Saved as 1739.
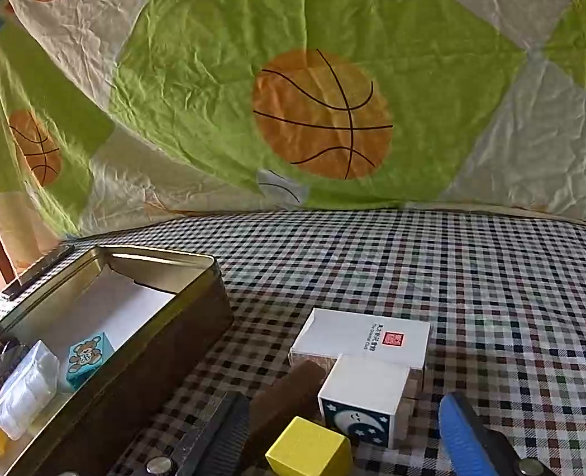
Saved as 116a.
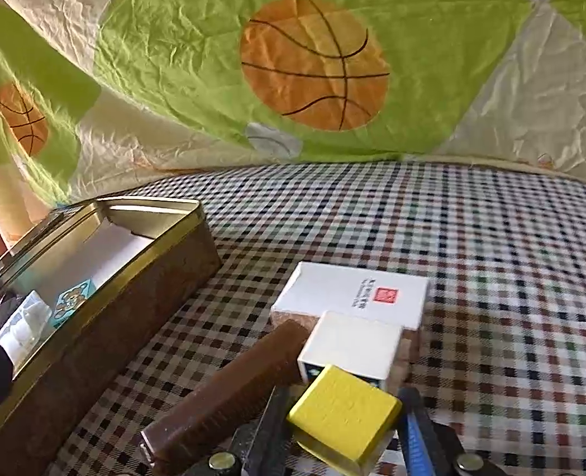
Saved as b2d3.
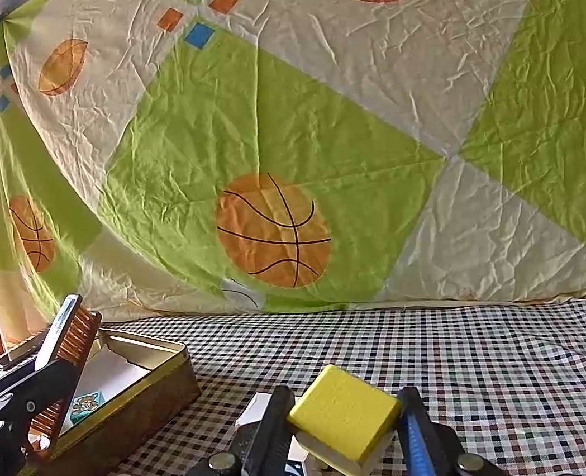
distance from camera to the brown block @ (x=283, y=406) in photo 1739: 6 inches.
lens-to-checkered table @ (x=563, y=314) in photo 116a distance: 6 inches.
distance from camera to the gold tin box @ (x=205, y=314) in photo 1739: 9 inches.
